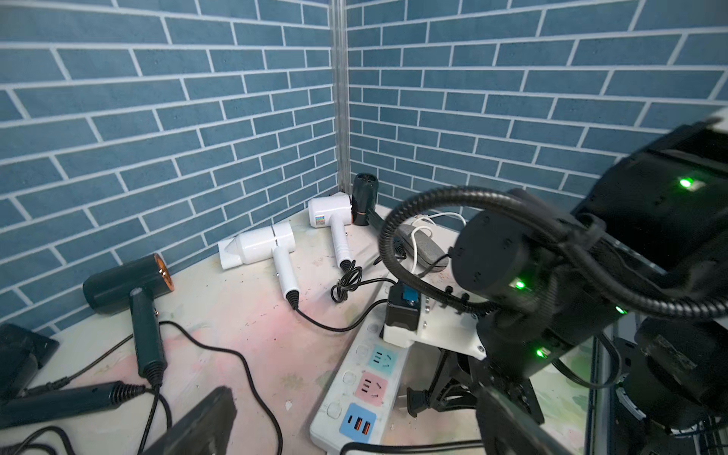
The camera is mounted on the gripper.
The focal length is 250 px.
[INFO] the surface at (344, 157) range from camera: 84.9 centimetres
[INFO] the surface at (621, 130) camera depth: 45.7 centimetres
[INFO] the surface at (434, 133) z-depth: 65.8 centimetres
[INFO] distance camera to the surface at (94, 361): 38.2 centimetres
[INFO] viewer distance to the surface at (485, 76): 54.2 centimetres
[INFO] the surface at (239, 17) depth beyond the surface at (54, 210): 10.1 centimetres
[INFO] direct distance the surface at (94, 361)–the surface at (54, 210): 23.0 centimetres
[INFO] distance from the surface at (621, 130) to the surface at (239, 17): 73.9 centimetres
